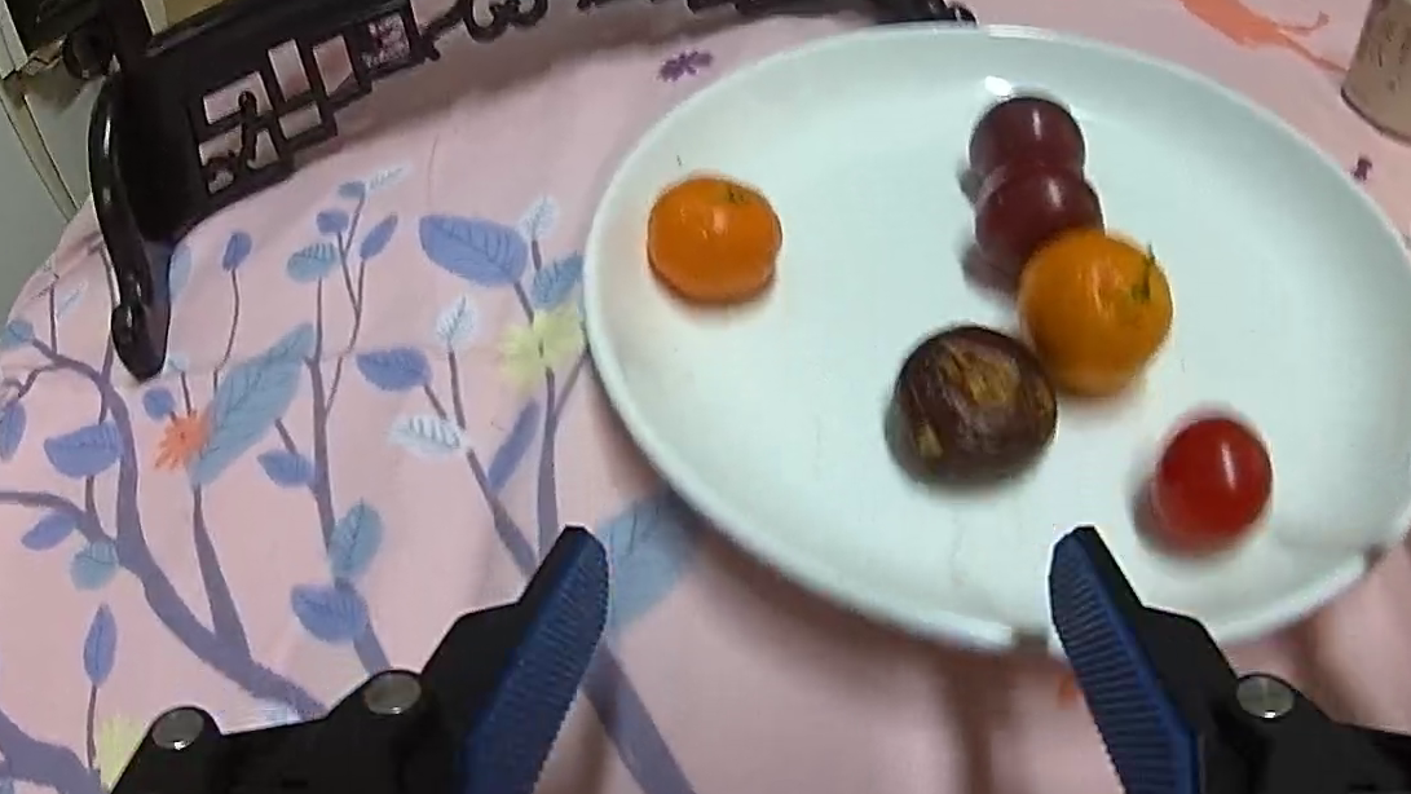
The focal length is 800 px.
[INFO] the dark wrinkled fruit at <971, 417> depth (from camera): 17.8 centimeters.
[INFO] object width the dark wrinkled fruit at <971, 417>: 3.9 centimeters.
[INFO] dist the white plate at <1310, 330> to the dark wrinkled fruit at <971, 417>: 13.4 centimeters.
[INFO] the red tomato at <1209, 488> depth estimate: 16.0 centimeters.
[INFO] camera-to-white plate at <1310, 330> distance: 22.4 centimeters.
